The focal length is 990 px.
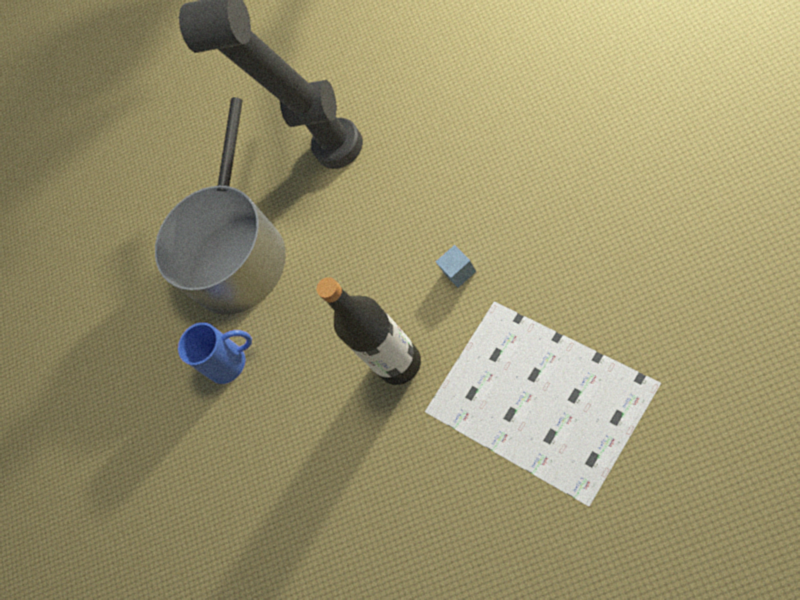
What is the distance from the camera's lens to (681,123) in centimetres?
161.9

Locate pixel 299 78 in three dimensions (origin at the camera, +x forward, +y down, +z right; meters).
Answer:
(1.613, -0.360, -0.163)

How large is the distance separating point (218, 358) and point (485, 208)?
1.679 ft

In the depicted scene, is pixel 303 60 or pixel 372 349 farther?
pixel 303 60

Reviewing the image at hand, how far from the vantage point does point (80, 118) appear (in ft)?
6.88

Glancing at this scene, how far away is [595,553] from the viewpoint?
1391 millimetres

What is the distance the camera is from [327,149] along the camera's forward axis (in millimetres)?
1791

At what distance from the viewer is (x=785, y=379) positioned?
1.40 metres

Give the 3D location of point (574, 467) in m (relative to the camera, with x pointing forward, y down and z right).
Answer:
(1.449, 0.245, 0.255)

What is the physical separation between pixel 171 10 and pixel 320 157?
610 mm

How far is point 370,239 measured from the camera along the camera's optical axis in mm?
1729

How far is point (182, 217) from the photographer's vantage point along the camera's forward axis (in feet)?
5.83

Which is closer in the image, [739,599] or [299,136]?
[739,599]

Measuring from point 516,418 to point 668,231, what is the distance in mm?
378

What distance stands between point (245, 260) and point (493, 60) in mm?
581

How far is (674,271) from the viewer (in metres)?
1.52

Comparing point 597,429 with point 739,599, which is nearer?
point 739,599
